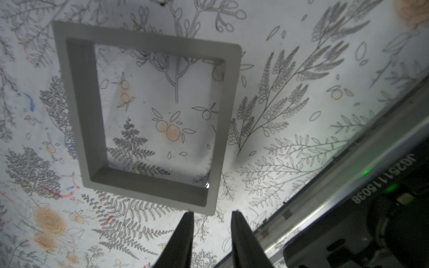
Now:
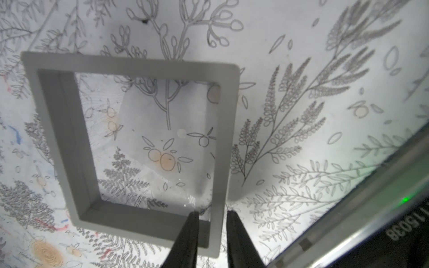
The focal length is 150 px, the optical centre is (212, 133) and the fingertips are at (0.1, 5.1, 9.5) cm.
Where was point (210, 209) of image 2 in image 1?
[208, 177]
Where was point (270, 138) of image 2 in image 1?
[263, 114]
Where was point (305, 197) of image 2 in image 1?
[289, 167]
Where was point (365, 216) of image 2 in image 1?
[336, 186]
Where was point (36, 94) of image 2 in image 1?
[63, 62]
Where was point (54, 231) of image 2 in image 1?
[59, 198]
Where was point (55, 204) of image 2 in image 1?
[62, 171]
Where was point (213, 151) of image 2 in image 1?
[214, 124]
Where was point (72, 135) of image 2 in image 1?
[88, 103]
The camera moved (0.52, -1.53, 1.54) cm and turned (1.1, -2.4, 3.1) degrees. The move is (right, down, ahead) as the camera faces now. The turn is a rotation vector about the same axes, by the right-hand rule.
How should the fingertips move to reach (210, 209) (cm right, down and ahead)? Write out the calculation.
Same point in image 1: (208, 177)
Lens distortion: small
With the camera's turn undone = (208, 177) rotated by (-1.1, 2.4, -3.1) degrees = (217, 180)
Shift in y = 180 - 209 = -29 px
Pixels from centre = 180 - 133 = 47 px
Depth = (focal length · move down - pixels from centre · move ahead) / shift = (150 · (-1.53) - 47 · 1.54) / (-29) = (-229.5 - 72.38) / (-29) = -301.88 / (-29) = 10.4 cm
Right of the camera ≈ -0.1 cm
Down from the camera ≈ 4.9 cm
From the fingertips = (right, down, depth) - fingertips = (-0.1, 4.9, 10.4) - (0.1, 5.1, 9.5) = (-0.2, -0.2, 0.9) cm
Would closing now pinch that exact spot? maybe
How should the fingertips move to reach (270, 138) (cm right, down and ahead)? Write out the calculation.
Same point in image 1: (263, 114)
Lens distortion: small
With the camera's turn undone = (263, 114) rotated by (-1.1, 2.4, -3.1) degrees = (269, 114)
Shift in y = 114 - 138 = -24 px
Pixels from centre = 114 - 133 = -19 px
Depth = (focal length · move down - pixels from centre · move ahead) / shift = (150 · (-1.53) - (-19) · 1.54) / (-24) = (-229.5 - (-29.26)) / (-24) = -200.24 / (-24) = 8.3 cm
Right of the camera = (x - centre x) · depth / focal length = (270 - 212) · 8.3 / 150 = 3.2 cm
Down from the camera = (y - centre y) · depth / focal length = (138 - 133) · 8.3 / 150 = 0.3 cm
From the fingertips = (right, down, depth) - fingertips = (3.2, 0.3, 8.3) - (0.1, 5.1, 9.5) = (3.1, -4.8, -1.2) cm
Would closing now pinch that exact spot? no
